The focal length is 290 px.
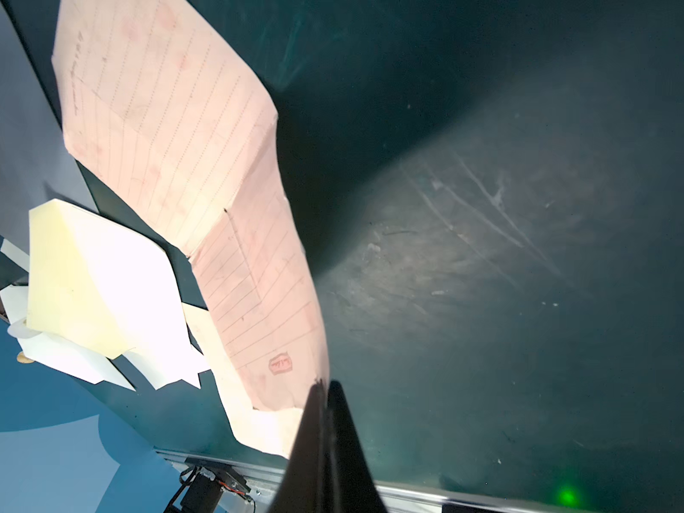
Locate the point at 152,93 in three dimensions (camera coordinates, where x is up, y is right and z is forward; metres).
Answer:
(0.076, -0.095, 0.133)

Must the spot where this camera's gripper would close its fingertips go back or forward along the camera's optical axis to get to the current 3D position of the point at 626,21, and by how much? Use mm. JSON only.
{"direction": "back", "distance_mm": 20}

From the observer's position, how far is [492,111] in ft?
0.319

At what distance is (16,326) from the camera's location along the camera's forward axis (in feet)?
1.413

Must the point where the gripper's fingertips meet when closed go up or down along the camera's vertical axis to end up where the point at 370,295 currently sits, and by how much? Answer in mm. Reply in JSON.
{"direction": "up", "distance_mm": 26}

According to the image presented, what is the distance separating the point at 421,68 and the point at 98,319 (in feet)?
1.242

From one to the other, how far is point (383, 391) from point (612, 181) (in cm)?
16.9

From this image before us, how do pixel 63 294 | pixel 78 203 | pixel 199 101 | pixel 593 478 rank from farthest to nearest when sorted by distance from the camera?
pixel 63 294 → pixel 78 203 → pixel 593 478 → pixel 199 101

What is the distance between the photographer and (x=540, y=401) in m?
0.165

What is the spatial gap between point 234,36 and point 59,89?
0.135m

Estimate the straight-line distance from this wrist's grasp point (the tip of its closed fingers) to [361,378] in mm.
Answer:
121

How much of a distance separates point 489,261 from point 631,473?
0.145m

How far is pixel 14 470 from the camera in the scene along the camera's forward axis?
586mm

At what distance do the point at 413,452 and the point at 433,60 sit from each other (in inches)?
10.14

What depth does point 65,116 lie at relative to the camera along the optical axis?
0.535 feet

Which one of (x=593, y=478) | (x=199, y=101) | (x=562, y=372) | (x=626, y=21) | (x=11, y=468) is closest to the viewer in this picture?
(x=626, y=21)

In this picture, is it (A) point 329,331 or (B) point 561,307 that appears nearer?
(B) point 561,307

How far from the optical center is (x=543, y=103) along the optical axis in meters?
0.092

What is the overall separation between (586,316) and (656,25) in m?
0.095

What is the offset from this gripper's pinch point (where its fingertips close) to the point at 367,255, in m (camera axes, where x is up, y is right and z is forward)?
(0.046, 0.019, 0.051)

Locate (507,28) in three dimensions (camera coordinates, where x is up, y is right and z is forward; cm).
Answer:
(6.2, 4.8, 8.5)

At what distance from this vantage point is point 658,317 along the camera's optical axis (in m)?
0.119

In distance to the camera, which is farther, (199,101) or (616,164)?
(199,101)

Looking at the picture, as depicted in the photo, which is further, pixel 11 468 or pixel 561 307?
pixel 11 468

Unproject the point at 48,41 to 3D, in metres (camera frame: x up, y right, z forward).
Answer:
(0.108, -0.160, 0.138)

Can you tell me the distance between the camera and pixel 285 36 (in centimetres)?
10.3

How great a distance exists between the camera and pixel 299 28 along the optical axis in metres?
0.100
